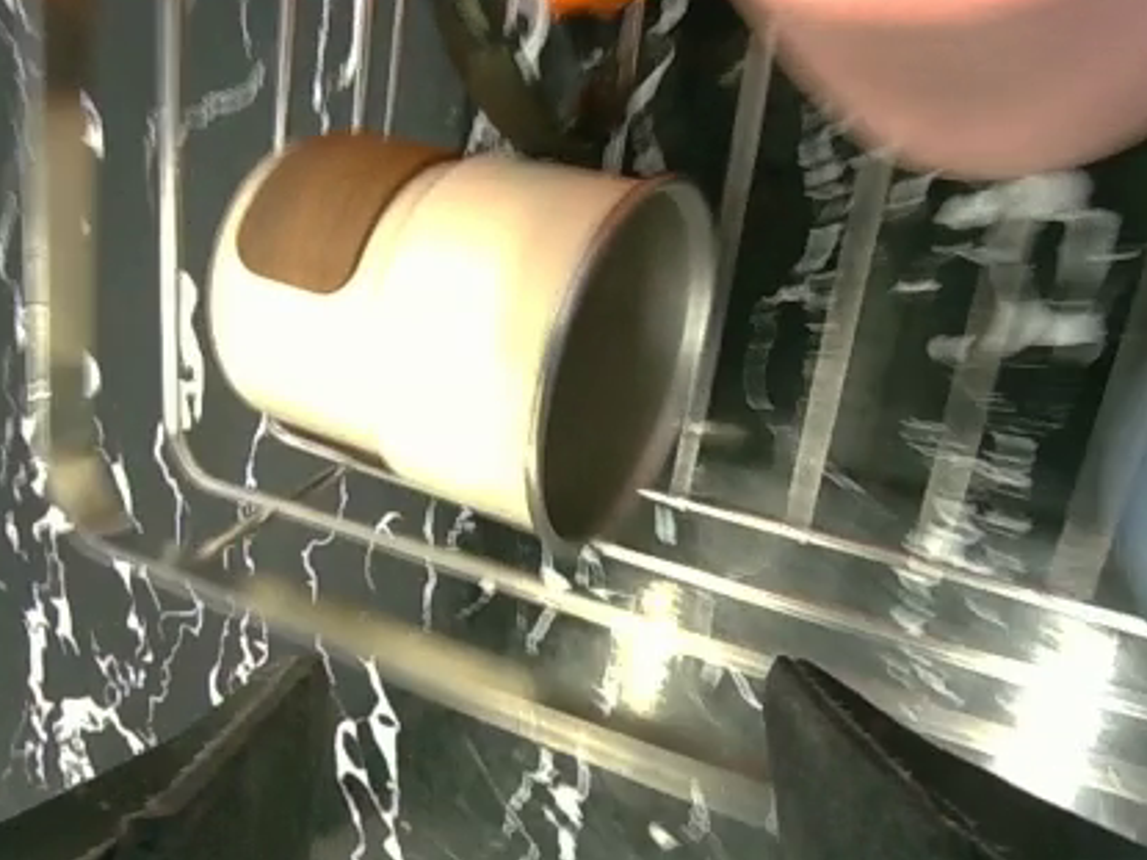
Is it untrue that the beige cup seen at <454, 335> is not left of the blurred salmon-pink tumbler seen at <1001, 9>? yes
A laser rangefinder at the camera fires one pulse that strikes both the blurred salmon-pink tumbler seen at <1001, 9> and the beige cup seen at <454, 335>. Does the reflection off the blurred salmon-pink tumbler seen at <1001, 9> come back later? no
Would the blurred salmon-pink tumbler seen at <1001, 9> need a longer hook than the beige cup seen at <454, 335> to pull it in to the camera? no
Should a gripper that must stay clear of the blurred salmon-pink tumbler seen at <1001, 9> avoid moving right from the beige cup seen at <454, 335>, as seen by the camera? yes
If rows were numbered upward starting from the bottom edge, which of the blurred salmon-pink tumbler seen at <1001, 9> or the beige cup seen at <454, 335> would be in a higher-numbered row? the blurred salmon-pink tumbler
